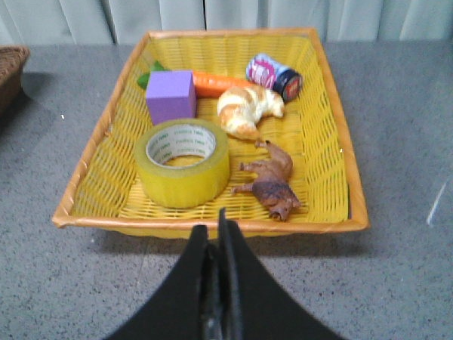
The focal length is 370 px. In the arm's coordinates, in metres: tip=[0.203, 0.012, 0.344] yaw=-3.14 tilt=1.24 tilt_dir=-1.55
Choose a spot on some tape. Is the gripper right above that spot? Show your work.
Tape: pixel (174, 187)
Where the gripper would land: below the image
Offset right in the image ≈ -0.057 m
Offset up in the image ≈ 0.212 m
Image right, in the arm's axes = (cos(yaw), sin(yaw)) = (cos(-3.14), sin(-3.14)) = (-1.000, -0.002)
Image up, in the arm's axes = (-sin(yaw), cos(yaw)) = (0.002, -1.000)
Move = offset right * image right + offset up * image up = -0.057 * (-1.000, -0.002) + 0.212 * (0.002, -1.000) = (0.057, -0.212) m
Target = tip + move = (0.203, 0.012) + (0.057, -0.212) = (0.260, -0.200) m
Length of the move = sqrt(0.057^2 + (-0.212)^2) = 0.220 m
Lined up (within 0.02 m)? 0.220 >= 0.02, so no
